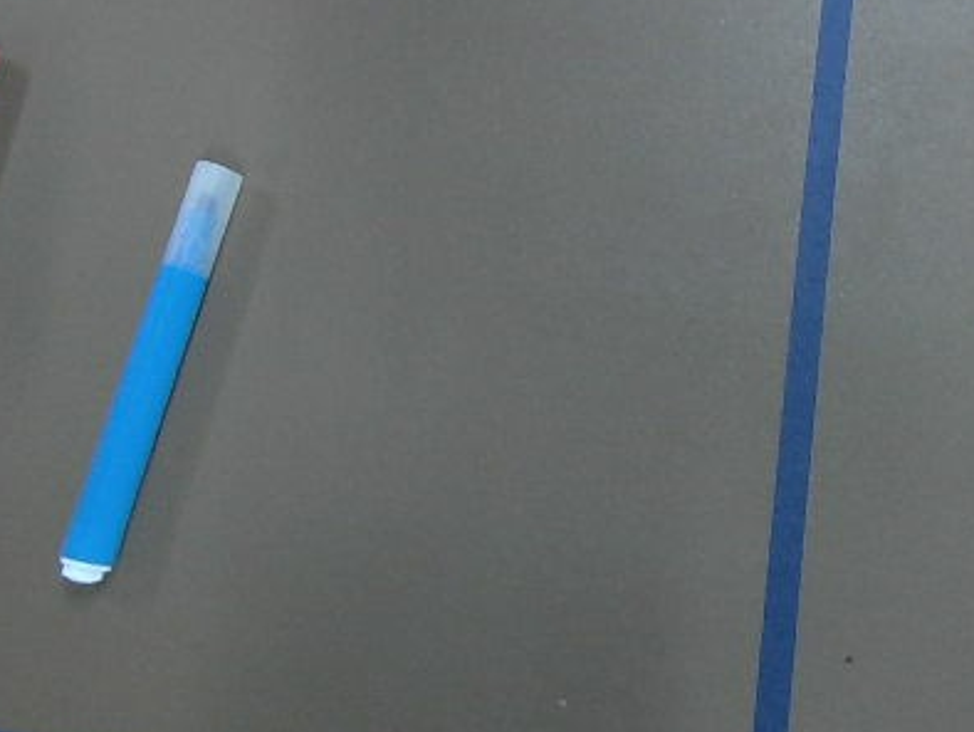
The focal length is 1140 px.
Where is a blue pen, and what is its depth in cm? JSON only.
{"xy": [97, 530], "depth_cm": 34.2}
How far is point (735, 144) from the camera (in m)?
0.37
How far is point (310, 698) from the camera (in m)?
0.34
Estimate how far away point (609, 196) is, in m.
0.37
